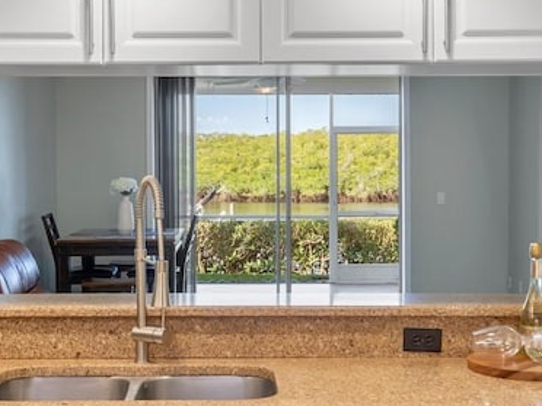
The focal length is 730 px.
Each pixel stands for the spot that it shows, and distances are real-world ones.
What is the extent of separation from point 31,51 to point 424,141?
5.59 metres

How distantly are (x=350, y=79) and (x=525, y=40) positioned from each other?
16.4 ft

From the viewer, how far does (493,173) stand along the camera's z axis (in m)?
7.13

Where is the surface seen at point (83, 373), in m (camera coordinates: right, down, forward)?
(-0.55, 0.50, 2.13)

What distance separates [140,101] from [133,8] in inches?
206

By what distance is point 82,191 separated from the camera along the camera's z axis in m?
7.13

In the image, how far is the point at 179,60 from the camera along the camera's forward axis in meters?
1.99

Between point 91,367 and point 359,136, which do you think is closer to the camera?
point 91,367

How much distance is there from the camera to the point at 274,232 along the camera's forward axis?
23.7ft

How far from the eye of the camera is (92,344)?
2227mm

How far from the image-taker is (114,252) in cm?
513

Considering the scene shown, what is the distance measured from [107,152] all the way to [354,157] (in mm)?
2414

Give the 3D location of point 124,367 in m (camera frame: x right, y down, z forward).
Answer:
(-0.43, 0.48, 2.13)

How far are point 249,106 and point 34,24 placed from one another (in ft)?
17.0

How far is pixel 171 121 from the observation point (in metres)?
7.07

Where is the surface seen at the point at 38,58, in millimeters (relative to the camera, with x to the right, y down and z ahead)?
(-633, -393, 1953)

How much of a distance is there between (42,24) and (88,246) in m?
3.26

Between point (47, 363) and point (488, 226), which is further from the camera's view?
point (488, 226)

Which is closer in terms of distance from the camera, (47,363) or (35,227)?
(47,363)

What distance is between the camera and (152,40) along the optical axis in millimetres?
1988

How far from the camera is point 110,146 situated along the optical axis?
7.11 metres
